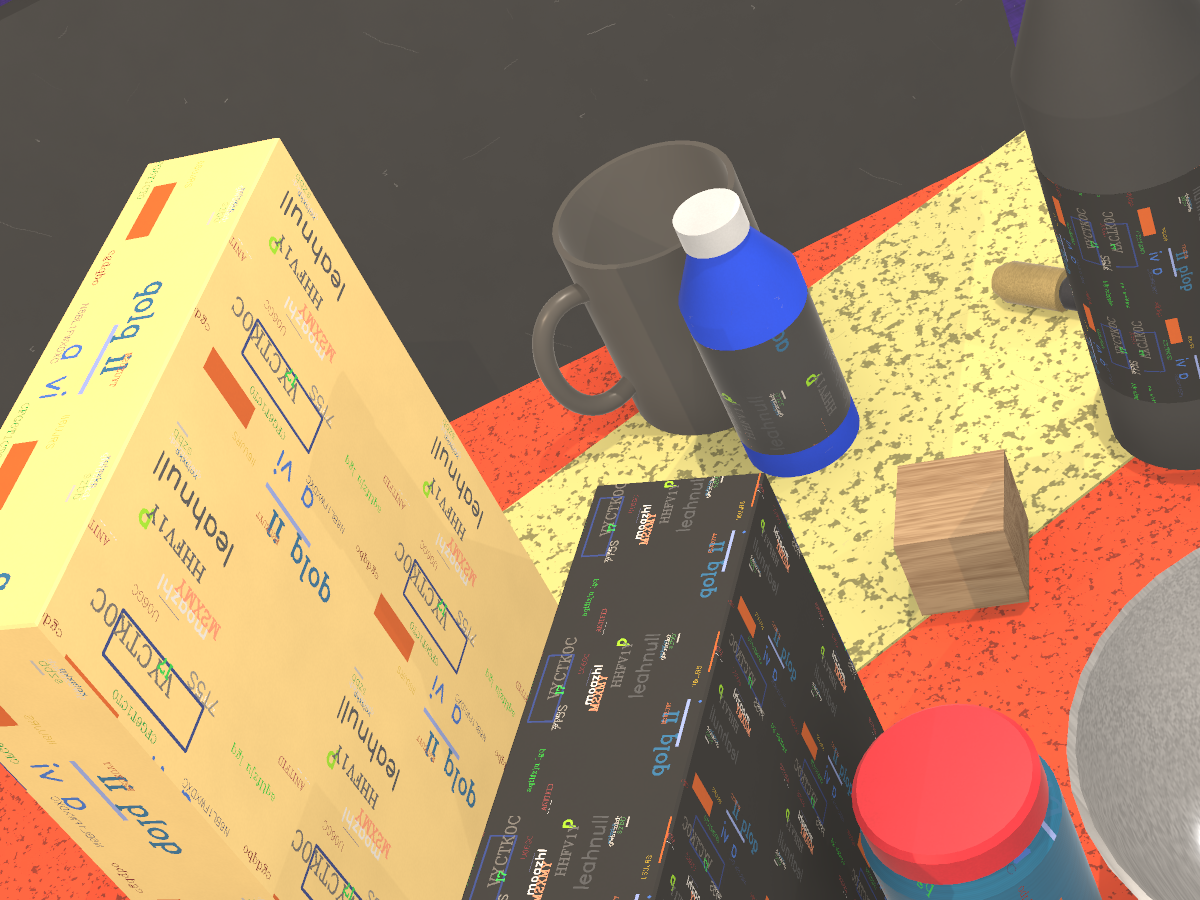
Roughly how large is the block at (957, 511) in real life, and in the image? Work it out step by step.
Physical size ≈ 6.2 cm
Endpoints: (951, 458), (970, 608)
Size in pixels = √((970 − 951)² + (608 − 458)²) = 151 px
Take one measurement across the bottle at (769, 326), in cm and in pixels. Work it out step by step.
Physical size ≈ 5.4 cm
Endpoints: (701, 355), (815, 307)
Size in pixels = √((815 − 701)² + (355 − 307)²) = 124 px
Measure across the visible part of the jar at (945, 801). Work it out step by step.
Physical size ≈ 6.4 cm
Endpoints: (852, 801), (1064, 801)
Size in pixels = 1064 − 852 = 212 px
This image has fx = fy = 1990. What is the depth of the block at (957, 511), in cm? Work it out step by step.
Distance from the camera = focal length × physical size / size in pixels = 1990 × 6.2 / 151 = 81.7 cm
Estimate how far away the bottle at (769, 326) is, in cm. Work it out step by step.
Distance from the camera = focal length × physical size / size in pixels = 1990 × 5.4 / 124 = 86.7 cm
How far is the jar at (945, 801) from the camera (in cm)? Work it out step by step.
Distance from the camera = focal length × physical size / size in pixels = 1990 × 6.4 / 212 = 60.1 cm
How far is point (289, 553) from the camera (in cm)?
63.6
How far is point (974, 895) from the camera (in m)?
0.593
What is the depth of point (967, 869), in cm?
58.6
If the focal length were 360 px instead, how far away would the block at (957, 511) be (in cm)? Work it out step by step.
Distance from the camera = focal length × physical size / size in pixels = 360 × 6.2 / 151 = 14.8 cm
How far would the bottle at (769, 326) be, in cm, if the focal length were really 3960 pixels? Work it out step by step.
Distance from the camera = focal length × physical size / size in pixels = 3960 × 5.4 / 124 = 172.5 cm
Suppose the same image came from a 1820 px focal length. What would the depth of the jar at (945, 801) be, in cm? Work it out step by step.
Distance from the camera = focal length × physical size / size in pixels = 1820 × 6.4 / 212 = 54.9 cm
